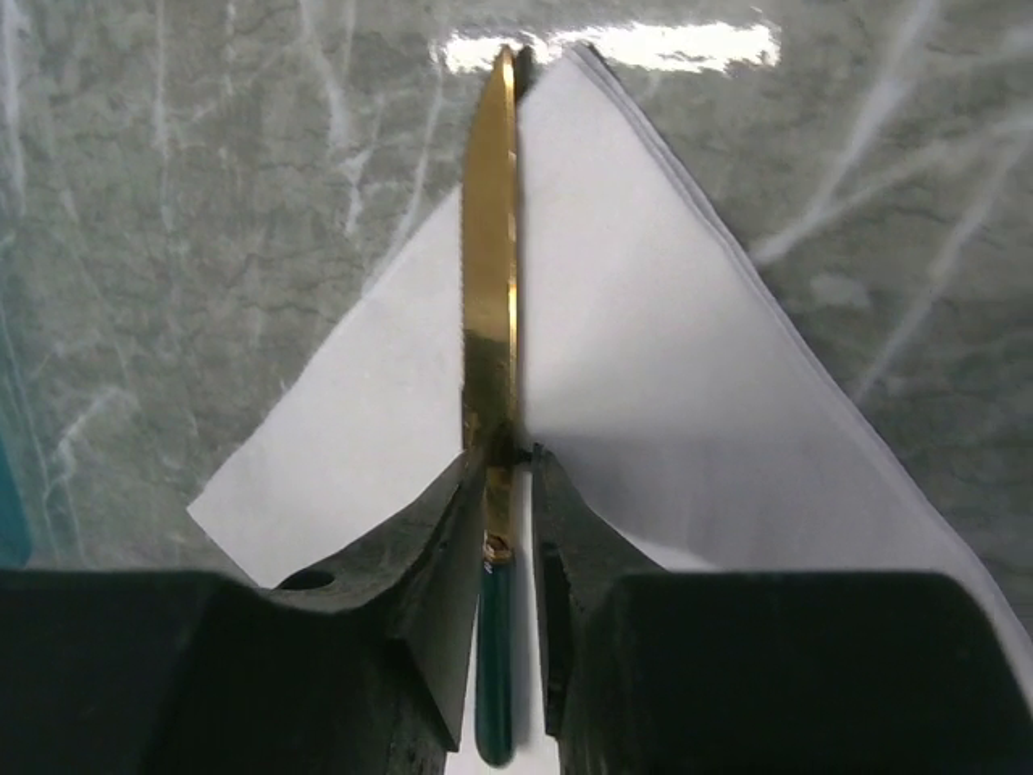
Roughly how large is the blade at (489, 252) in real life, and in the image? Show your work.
Physical span ≈ 10.4 cm
Endpoints: (489, 76), (489, 536)
Span in pixels = 536 - 76 = 460 px
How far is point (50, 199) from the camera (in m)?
0.217
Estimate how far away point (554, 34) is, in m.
0.112
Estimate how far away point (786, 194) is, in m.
0.104
